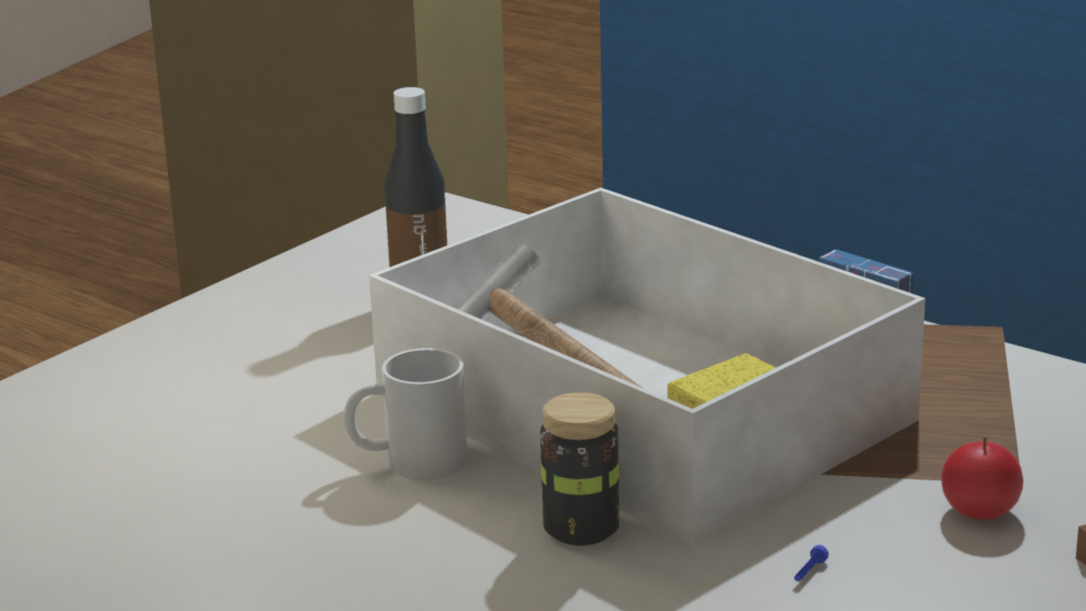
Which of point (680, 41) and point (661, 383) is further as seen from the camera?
point (680, 41)

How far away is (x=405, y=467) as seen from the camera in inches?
69.95

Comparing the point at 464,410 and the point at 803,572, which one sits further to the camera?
the point at 464,410

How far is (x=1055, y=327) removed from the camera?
237.0 centimetres

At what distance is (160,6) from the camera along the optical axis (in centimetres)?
357.5

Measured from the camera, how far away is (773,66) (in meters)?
2.491

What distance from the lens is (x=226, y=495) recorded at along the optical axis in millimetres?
1762

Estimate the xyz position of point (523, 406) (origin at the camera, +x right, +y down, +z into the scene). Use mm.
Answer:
(-16, 86, 1772)

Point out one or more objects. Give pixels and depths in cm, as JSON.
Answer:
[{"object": "bottle", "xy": [413, 185], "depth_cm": 202.2}, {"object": "jar", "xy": [579, 468], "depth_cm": 163.4}]

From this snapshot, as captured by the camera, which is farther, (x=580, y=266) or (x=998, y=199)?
(x=998, y=199)

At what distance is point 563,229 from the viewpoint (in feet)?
6.695

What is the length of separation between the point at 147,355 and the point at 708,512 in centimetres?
64.0

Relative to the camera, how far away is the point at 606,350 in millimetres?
1994

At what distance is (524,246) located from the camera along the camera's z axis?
1.869 metres

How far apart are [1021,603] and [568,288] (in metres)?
0.650

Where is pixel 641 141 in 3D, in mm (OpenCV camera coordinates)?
(128, -212, 2659)

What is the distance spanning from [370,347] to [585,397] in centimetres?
41.6

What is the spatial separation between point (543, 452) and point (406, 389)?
156 mm
